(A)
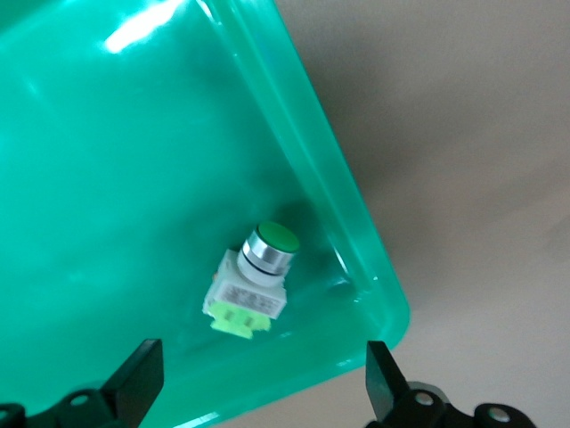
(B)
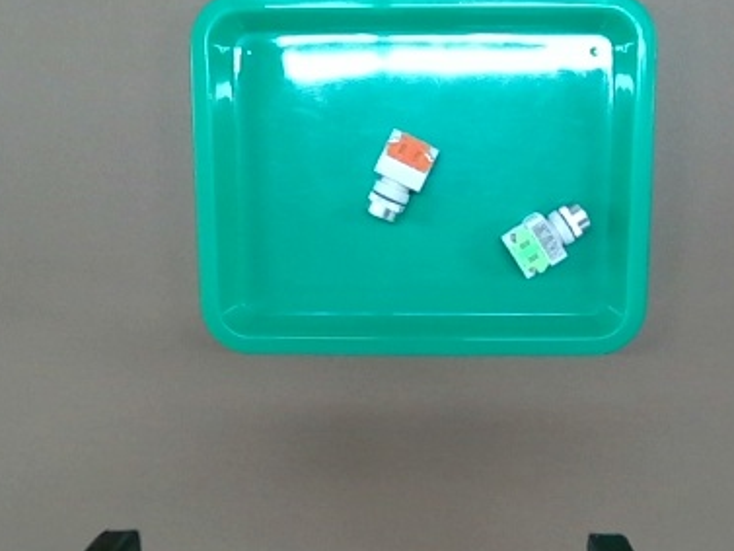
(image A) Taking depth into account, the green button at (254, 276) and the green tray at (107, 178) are nine centimetres apart.
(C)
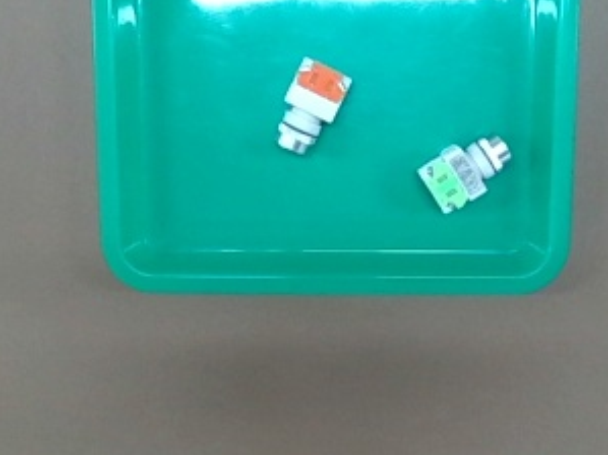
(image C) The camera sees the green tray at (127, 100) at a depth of fifty-six centimetres.
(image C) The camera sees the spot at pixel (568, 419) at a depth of sixty centimetres.
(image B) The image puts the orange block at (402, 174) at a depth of fifty-four centimetres.
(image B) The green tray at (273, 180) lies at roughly fifty-eight centimetres from the camera.
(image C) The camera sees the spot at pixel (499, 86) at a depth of fifty-six centimetres.
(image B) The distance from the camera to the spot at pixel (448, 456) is sixty centimetres.
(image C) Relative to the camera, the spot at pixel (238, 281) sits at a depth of fifty-six centimetres.
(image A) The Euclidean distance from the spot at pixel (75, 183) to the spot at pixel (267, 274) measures eleven centimetres.
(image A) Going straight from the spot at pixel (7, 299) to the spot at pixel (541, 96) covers thirty-two centimetres.
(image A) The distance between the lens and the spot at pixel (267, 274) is eighteen centimetres.
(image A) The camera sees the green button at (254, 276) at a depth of eighteen centimetres.
